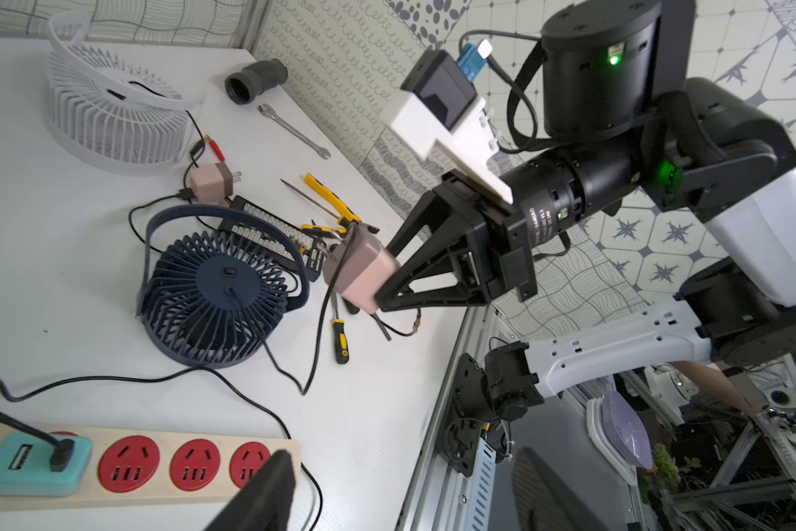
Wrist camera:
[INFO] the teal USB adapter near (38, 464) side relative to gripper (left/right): left
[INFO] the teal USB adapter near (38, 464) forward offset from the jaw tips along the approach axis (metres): 0.06
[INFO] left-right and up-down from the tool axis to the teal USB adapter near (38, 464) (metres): left 0.22, down 0.09
